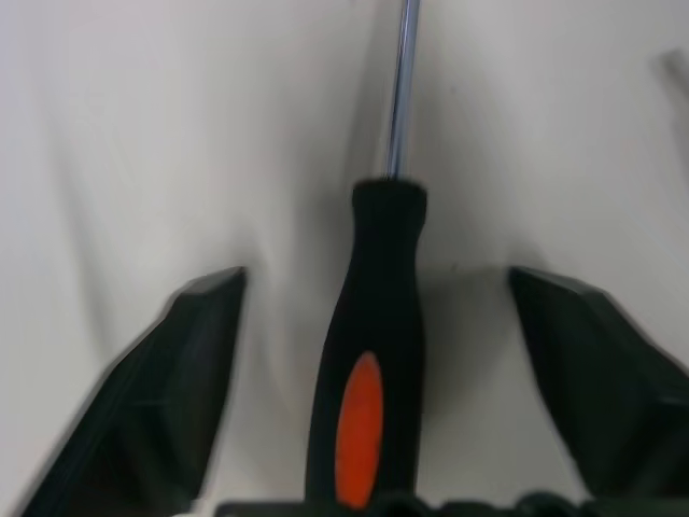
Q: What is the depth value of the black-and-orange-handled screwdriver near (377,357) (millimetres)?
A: ~82 mm.
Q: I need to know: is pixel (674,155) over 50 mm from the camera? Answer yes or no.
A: Yes.
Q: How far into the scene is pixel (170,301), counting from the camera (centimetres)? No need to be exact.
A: ~11 cm.
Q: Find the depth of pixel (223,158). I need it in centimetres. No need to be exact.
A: ~11 cm.
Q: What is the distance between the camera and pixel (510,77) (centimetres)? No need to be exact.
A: ~10 cm.
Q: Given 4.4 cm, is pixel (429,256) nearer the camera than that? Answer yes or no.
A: No.
